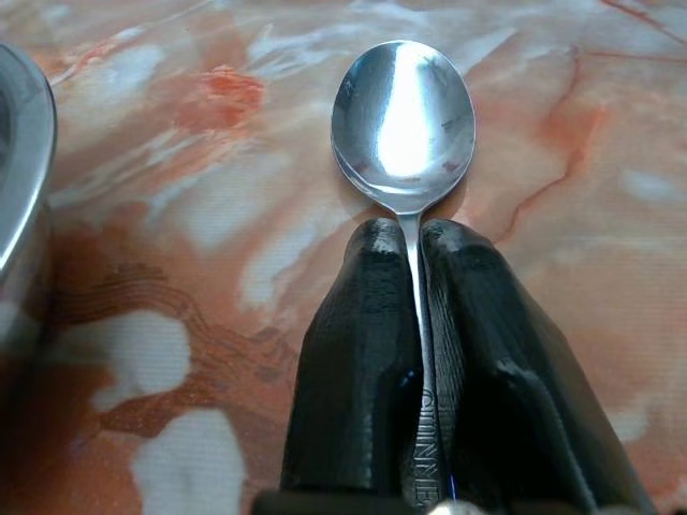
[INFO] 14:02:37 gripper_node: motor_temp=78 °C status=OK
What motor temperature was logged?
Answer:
78 °C
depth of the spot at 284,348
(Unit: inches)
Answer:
3.9 inches
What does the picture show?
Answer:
Two black gripper fingers are around the handle of a shiny spoon above an orange and white marble-patterned surface, with part of a round metallic object at the left edge.
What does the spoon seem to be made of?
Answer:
It seems to be made of shiny metal, probably stainless steel.
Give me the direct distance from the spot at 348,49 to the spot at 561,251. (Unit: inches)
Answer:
4.9 inches
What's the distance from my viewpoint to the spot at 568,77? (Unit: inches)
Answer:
6.1 inches
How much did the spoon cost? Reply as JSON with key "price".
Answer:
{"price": "can't tell from the photo"}
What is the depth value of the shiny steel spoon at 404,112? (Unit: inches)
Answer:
5.1 inches
